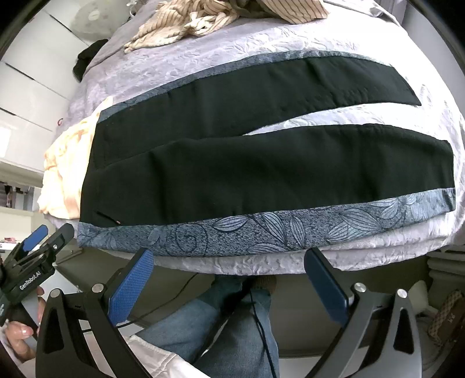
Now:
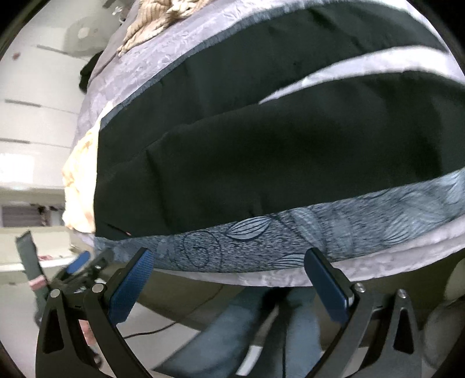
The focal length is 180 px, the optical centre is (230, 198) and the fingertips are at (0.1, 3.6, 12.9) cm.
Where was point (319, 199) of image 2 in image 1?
[283, 207]
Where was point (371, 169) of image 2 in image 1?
[322, 191]
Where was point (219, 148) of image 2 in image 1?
[217, 163]
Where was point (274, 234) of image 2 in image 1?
[249, 228]
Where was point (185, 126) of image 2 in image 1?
[193, 141]
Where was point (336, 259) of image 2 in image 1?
[293, 249]
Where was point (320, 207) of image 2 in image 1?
[283, 213]
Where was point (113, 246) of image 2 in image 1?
[99, 232]
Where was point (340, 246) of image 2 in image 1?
[296, 239]
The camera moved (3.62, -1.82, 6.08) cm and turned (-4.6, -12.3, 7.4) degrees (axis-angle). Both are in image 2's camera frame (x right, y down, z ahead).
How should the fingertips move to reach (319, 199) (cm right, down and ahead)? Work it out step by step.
Same point in image 1: (283, 207)
Lens distortion: small
With the camera's turn undone = (283, 207) rotated by (4.6, 12.3, -7.4) degrees = (328, 182)
Parallax in y = 182 − 199 = -17 px
Pixels from centre = 182 − 198 = -16 px
Depth = (focal length × move down − pixels from centre × move ahead) ÷ parallax = (180 × (-1.82) − (-16) × 6.08) ÷ (-17) = (-327.6 − (-97.28)) ÷ (-17) = -230.32 ÷ (-17) = 13.5 cm
Right of the camera ≈ 7.3 cm
Down from the camera ≈ 0.1 cm
From the fingertips = (right, down, depth) − fingertips = (7.3, 0.1, 13.5) − (0.1, 3.6, 12.9) = (7.2, -3.5, 0.6) cm
Between the fingers? no
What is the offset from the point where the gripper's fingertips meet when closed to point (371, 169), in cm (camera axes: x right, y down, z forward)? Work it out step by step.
Same point in image 1: (322, 191)
Lens distortion: too large to triangulate
Depth by eye ≈ 11.7 cm
Right of the camera ≈ 12.1 cm
Down from the camera ≈ -2.5 cm
From the fingertips = (right, down, depth) − fingertips = (12.1, -2.5, 11.7) − (0.1, 3.6, 12.9) = (12.0, -6.1, -1.2) cm
Between the fingers? no
